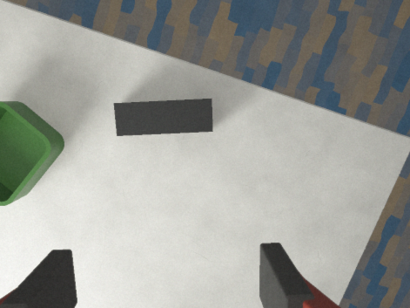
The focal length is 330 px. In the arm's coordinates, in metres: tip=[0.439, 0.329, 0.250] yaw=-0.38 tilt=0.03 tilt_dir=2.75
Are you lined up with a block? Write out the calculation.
Block: pixel (164, 117)
Going straight down, the gripper lands at: (191, 147)
Error right in the picture: about -0.031 m
Error up in the picture: about 0.043 m
Picture right, in the arm's axes = (cos(yaw), sin(yaw)) = (cos(-0.38), sin(-0.38)) = (0.929, -0.371)
Picture up, in the arm's axes = (-sin(yaw), cos(yaw)) = (0.371, 0.929)
Move = error right * picture right + error up * picture up = -0.031 * (0.929, -0.371) + 0.043 * (0.371, 0.929) = (-0.013, 0.051) m
New position = tip + move = (0.439, 0.329) + (-0.013, 0.051) = (0.426, 0.380) m
Length of the move = sqrt((-0.013)^2 + 0.051^2) = 0.053 m
Lined up (within 0.02 m)? 0.053 >= 0.02, so no
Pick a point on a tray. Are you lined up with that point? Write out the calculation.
Tray: pixel (10, 151)
Going straight down, the gripper lands at: (191, 147)
Error right in the picture: about -0.246 m
Error up in the picture: about 0.001 m
Picture right, in the arm's axes = (cos(yaw), sin(yaw)) = (cos(-0.38), sin(-0.38)) = (0.929, -0.371)
Picture up, in the arm's axes = (-sin(yaw), cos(yaw)) = (0.371, 0.929)
Move = error right * picture right + error up * picture up = -0.246 * (0.929, -0.371) + 0.001 * (0.371, 0.929) = (-0.228, 0.092) m
New position = tip + move = (0.439, 0.329) + (-0.228, 0.092) = (0.211, 0.421) m
Length of the move = sqrt((-0.228)^2 + 0.092^2) = 0.246 m
Lined up (within 0.02 m)? 0.246 >= 0.02, so no
